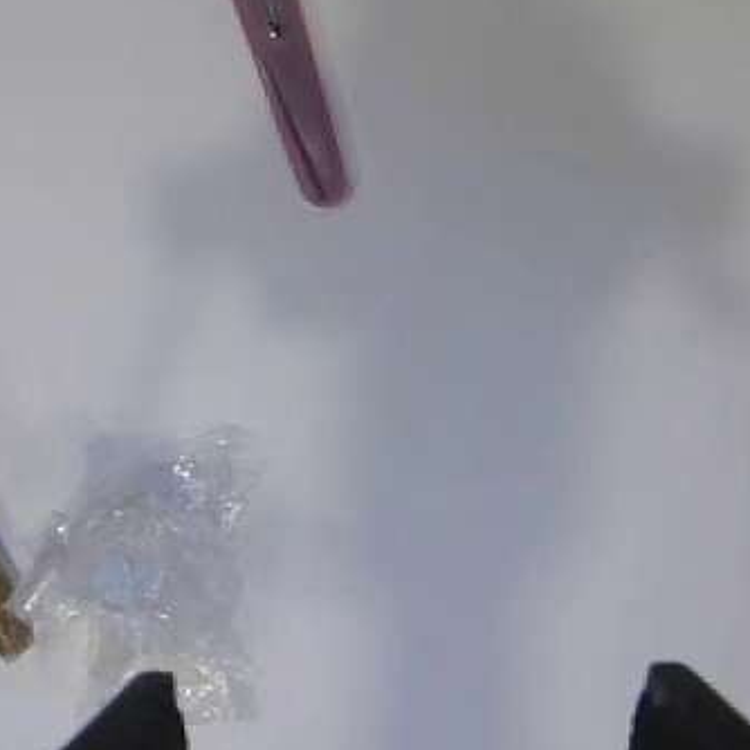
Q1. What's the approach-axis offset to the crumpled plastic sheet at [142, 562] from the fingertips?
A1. About 19 cm

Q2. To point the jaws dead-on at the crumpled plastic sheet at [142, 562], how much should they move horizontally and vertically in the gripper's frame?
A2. Left: 7 cm; down: 9 cm

